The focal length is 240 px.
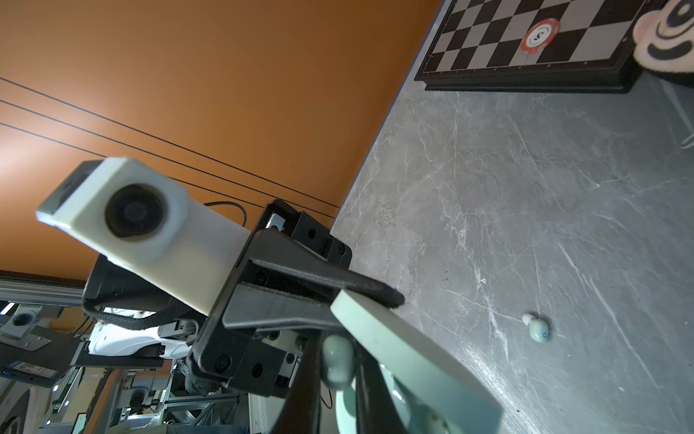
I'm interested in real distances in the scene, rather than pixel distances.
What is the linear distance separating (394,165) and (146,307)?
474mm

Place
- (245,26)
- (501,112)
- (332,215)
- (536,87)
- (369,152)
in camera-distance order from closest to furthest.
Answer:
1. (536,87)
2. (501,112)
3. (245,26)
4. (369,152)
5. (332,215)

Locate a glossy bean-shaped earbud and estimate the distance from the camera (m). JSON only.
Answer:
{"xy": [336, 366], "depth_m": 0.082}

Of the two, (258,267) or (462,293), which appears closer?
(258,267)

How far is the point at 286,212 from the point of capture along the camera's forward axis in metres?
0.17

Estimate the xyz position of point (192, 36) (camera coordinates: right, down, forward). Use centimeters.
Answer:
(-28.6, -31.6, 47.4)

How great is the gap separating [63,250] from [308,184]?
56.5 centimetres

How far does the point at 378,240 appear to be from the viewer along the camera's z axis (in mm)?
511

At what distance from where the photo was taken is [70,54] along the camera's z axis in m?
0.43

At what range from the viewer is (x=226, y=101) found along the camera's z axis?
0.53 m

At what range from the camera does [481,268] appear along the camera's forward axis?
0.33 meters

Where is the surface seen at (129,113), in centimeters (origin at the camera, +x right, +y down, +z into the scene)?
(-42.0, -18.1, 48.7)

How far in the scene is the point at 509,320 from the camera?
286 millimetres

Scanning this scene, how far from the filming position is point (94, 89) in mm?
456

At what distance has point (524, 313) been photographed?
0.28 m

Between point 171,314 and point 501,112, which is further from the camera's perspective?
point 501,112

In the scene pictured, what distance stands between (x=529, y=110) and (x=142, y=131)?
0.69 meters

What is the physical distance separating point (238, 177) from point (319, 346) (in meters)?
0.59
